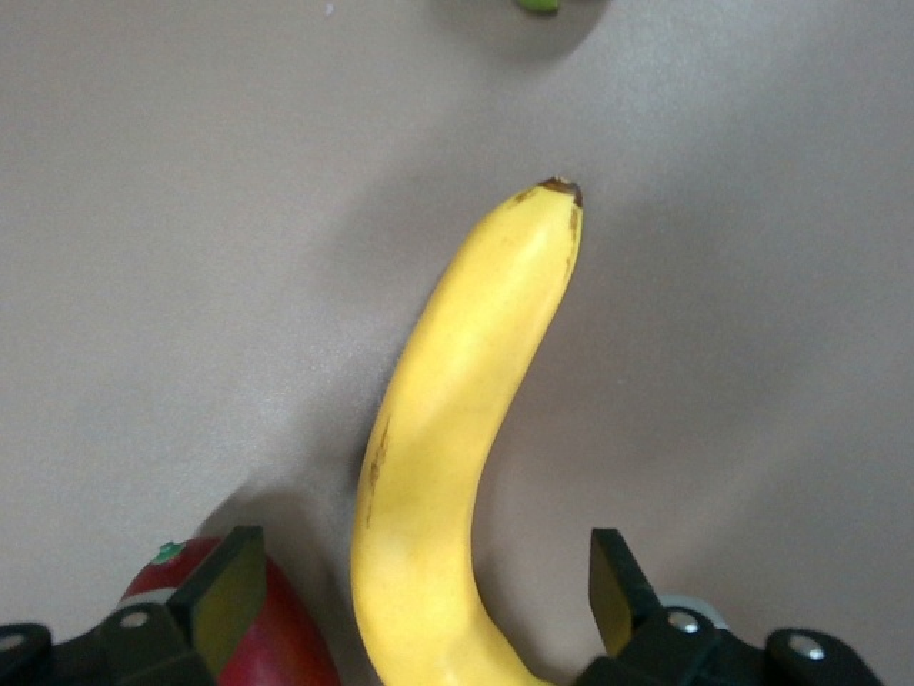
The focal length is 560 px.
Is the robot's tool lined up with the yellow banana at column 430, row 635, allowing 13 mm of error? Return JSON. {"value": false}
